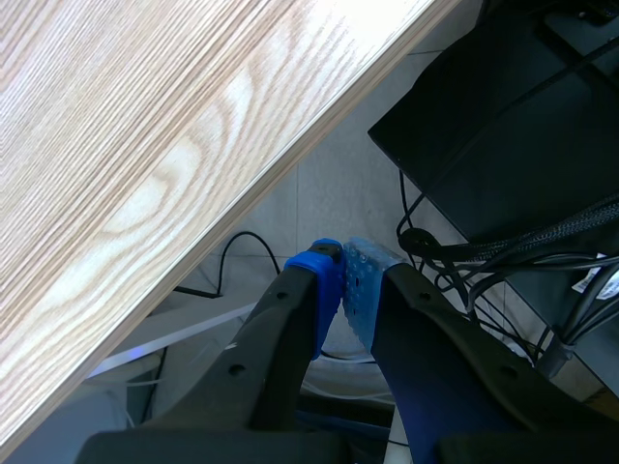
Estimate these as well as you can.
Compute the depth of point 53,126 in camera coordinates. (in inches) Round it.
6
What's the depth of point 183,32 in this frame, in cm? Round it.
14
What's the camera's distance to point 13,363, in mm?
179
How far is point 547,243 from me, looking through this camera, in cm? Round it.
29
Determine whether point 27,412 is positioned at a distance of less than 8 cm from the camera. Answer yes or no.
no
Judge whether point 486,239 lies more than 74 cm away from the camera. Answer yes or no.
no
